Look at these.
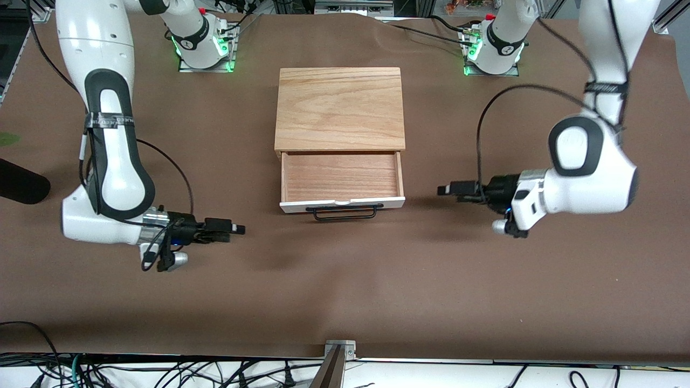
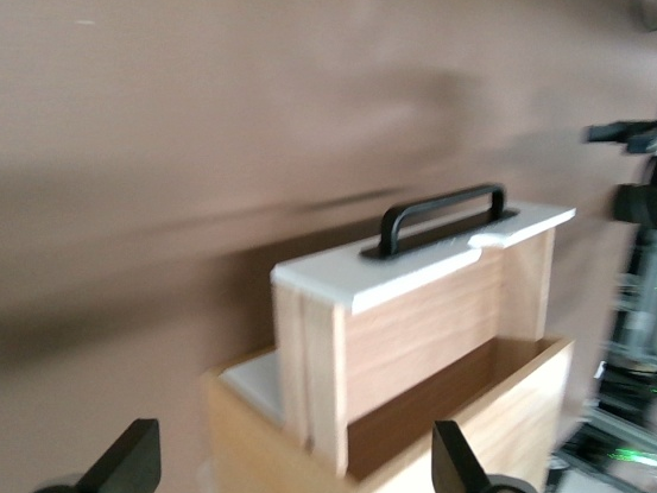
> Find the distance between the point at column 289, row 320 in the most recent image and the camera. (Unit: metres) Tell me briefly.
Its depth is about 0.343 m.
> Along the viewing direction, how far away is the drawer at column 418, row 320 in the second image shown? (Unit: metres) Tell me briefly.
0.495 m or so.
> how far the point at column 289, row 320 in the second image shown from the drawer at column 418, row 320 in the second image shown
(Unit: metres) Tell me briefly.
Looks like 0.198 m.
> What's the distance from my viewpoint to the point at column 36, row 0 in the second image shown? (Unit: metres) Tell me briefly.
About 0.283 m.
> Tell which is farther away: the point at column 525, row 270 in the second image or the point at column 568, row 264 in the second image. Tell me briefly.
The point at column 568, row 264 in the second image, I'd say.
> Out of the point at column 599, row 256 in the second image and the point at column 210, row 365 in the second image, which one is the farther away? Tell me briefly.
The more distant is the point at column 599, row 256 in the second image.
